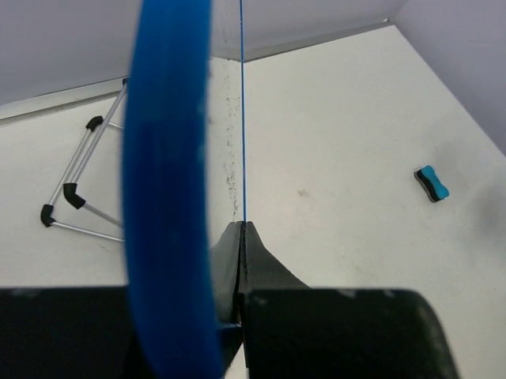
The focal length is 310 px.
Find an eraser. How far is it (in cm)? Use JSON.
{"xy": [425, 175], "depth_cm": 60.7}
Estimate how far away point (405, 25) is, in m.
0.882
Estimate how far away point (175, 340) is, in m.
0.042
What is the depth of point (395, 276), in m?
0.503
